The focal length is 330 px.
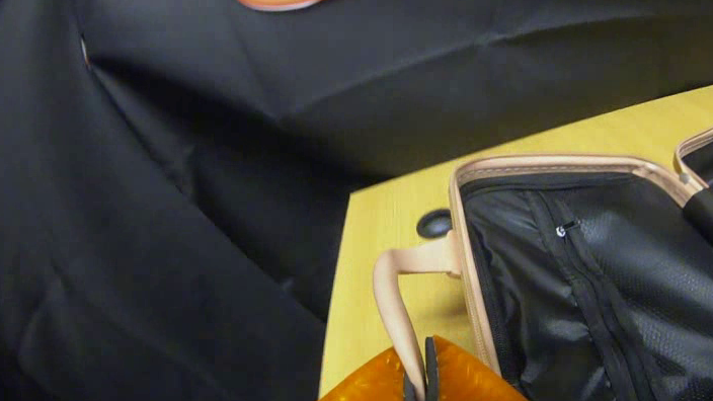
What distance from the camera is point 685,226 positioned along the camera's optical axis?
165 mm

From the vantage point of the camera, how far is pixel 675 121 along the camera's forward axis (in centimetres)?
29.9

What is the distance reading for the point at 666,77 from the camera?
1.020 feet

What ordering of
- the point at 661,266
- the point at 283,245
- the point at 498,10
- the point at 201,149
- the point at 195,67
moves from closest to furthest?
the point at 661,266, the point at 498,10, the point at 195,67, the point at 201,149, the point at 283,245

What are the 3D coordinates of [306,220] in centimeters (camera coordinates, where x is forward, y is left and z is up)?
(56.4, 8.9, -3.9)

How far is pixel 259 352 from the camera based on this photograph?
56.6 centimetres

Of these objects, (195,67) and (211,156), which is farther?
(211,156)

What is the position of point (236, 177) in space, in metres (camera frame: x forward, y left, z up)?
(0.517, 0.203, 0.043)

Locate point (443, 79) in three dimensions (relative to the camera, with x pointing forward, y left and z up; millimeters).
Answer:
(391, -108, 183)

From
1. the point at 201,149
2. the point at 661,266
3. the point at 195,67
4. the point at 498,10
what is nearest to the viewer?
the point at 661,266

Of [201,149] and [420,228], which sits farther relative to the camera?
[201,149]

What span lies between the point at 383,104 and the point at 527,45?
0.721ft

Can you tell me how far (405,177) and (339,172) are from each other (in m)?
0.104

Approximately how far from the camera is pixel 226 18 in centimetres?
35.7

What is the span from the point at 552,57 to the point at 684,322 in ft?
1.313

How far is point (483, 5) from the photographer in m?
0.321

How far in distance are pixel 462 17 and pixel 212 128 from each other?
0.402 m

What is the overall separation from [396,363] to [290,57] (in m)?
0.414

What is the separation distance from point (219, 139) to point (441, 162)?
0.353 metres

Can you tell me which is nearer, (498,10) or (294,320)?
(498,10)

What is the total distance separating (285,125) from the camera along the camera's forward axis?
17.75 inches

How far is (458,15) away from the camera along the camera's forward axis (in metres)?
0.335

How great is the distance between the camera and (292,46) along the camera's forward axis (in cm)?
38.0
